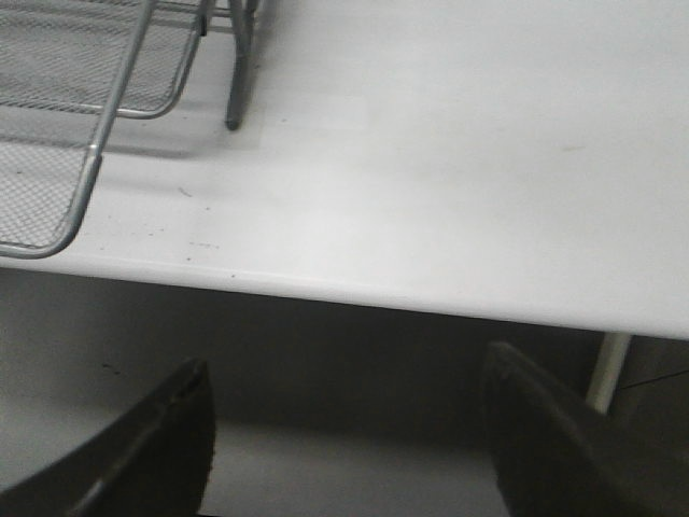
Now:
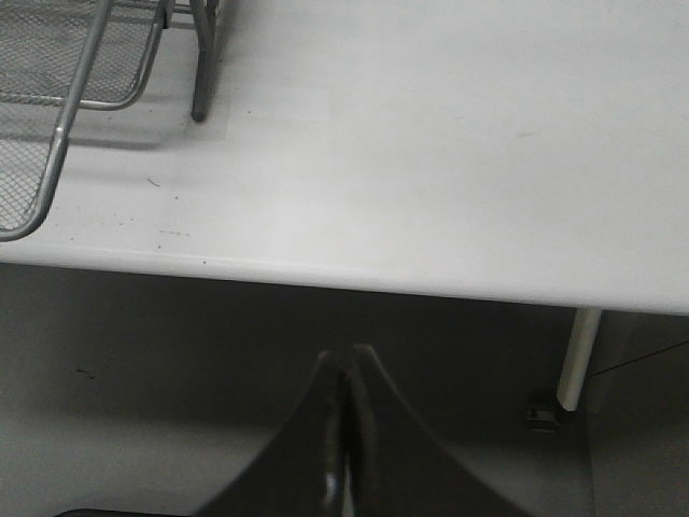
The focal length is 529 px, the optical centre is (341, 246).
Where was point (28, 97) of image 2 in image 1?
[65, 104]
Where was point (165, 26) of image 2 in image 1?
[203, 33]
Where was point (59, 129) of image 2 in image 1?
[93, 146]
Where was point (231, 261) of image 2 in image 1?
[262, 275]
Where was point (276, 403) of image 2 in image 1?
[297, 405]
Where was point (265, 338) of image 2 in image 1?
[288, 339]
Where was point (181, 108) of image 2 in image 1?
[215, 115]
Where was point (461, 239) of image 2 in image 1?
[500, 260]
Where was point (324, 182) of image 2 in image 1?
[359, 196]
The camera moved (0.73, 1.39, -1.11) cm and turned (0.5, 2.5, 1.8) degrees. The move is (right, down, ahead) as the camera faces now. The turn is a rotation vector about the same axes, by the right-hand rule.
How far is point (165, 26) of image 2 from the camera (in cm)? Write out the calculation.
Same point in image 1: (203, 33)
Lens distortion: small
With the camera's turn undone = (203, 33) rotated by (-0.5, -2.5, -1.8) degrees = (172, 41)
Disparity in y = 41 − 26 = 15 px
Pixels from centre = 41 − 246 = -205 px
Depth = (focal length × move down − pixels from centre × move ahead) / disparity = (529 × 1.39 − (-205) × (-1.11)) / 15 = (735.31 − 227.55) / 15 = 507.76 / 15 = 33.9 cm
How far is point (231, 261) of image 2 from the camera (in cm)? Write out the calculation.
Same point in image 1: (262, 275)
Lens distortion: small
With the camera's turn undone = (262, 275) rotated by (-0.5, -2.5, -1.8) degrees = (239, 283)
Disparity in y = 283 − 261 = 22 px
Pixels from centre = 283 − 246 = 37 px
Depth = (focal length × move down − pixels from centre × move ahead) / disparity = (529 × 1.39 − 37 × (-1.11)) / 22 = (735.31 − (-41.07)) / 22 = 776.38 / 22 = 35.3 cm
